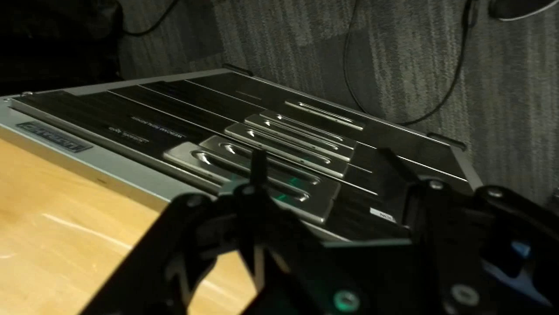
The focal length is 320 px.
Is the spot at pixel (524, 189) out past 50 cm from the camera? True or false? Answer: True.
